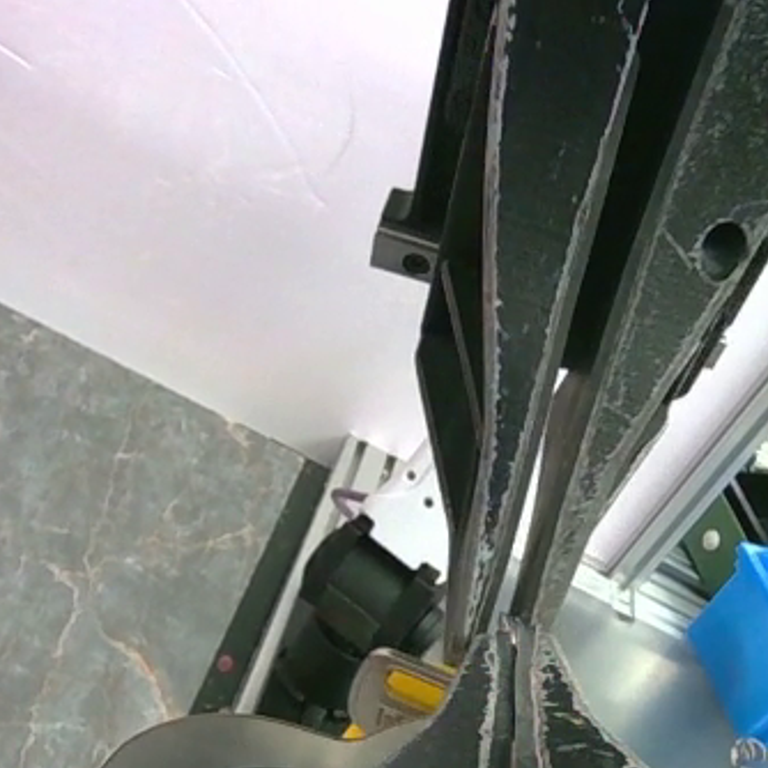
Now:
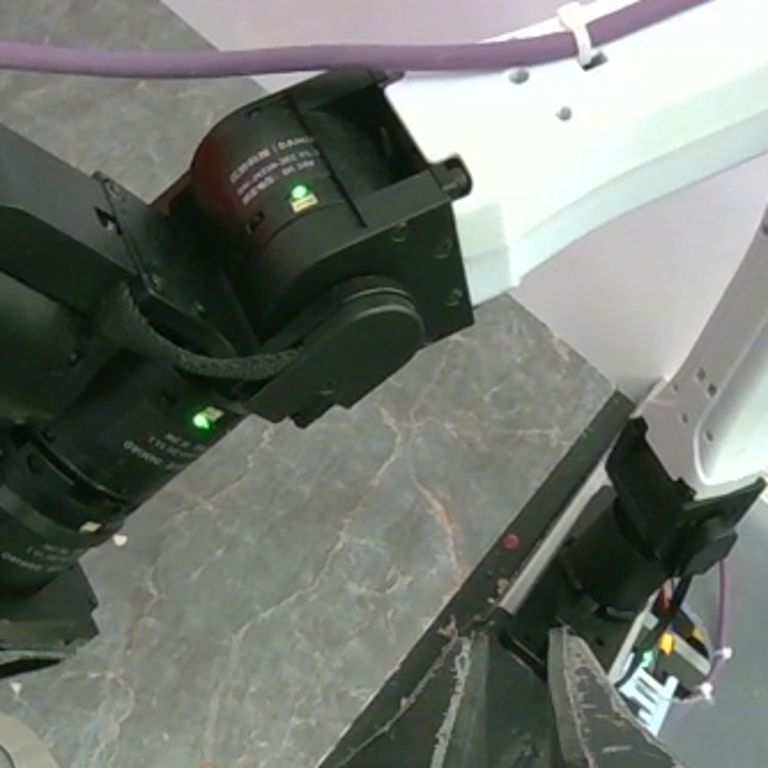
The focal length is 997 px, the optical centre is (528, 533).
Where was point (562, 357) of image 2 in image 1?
[241, 443]
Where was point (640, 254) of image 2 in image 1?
[297, 322]
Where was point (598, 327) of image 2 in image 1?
[274, 399]
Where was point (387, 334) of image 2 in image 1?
moved
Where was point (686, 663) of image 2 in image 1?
hidden
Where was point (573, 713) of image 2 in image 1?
on the gripper
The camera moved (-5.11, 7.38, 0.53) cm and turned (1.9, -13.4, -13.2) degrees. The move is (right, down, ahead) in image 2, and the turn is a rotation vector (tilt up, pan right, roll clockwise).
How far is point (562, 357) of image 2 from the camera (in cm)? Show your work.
Match in image 1: (241, 443)
Lens distortion: small
Corrected for the turn = (241, 443) rotated by (-1.9, 13.4, 13.2) degrees = (503, 444)
Disparity in y = 444 - 357 = 87 px
Pixels from centre = 444 - 533 = -89 px
Depth = (focal length * move down - pixels from centre * move ahead) / disparity = (997 * 7.38 - (-89) * 0.53) / 87 = (7357.86 - (-47.17)) / 87 = 7405.03 / 87 = 85.1 cm
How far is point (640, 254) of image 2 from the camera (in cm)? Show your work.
Match in image 1: (297, 322)
Lens distortion: small
Corrected for the turn = (297, 322) rotated by (-1.9, 13.4, 13.2) degrees = (582, 341)
Disparity in y = 341 - 254 = 87 px
Pixels from centre = 341 - 533 = -192 px
Depth = (focal length * move down - pixels from centre * move ahead) / disparity = (997 * 7.38 - (-192) * 0.53) / 87 = (7357.86 - (-101.76)) / 87 = 7459.62 / 87 = 85.7 cm
